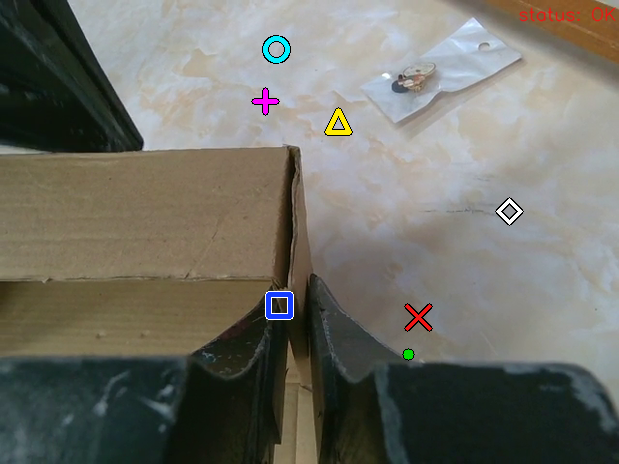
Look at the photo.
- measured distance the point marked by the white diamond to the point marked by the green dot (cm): 8
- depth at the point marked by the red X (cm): 17
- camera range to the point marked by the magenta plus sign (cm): 26
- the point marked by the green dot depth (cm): 17
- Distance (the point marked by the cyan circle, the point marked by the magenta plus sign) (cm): 5
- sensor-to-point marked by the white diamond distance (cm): 17
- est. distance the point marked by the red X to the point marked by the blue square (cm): 8
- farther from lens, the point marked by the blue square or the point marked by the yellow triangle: point marked by the yellow triangle
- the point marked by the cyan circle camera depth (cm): 28
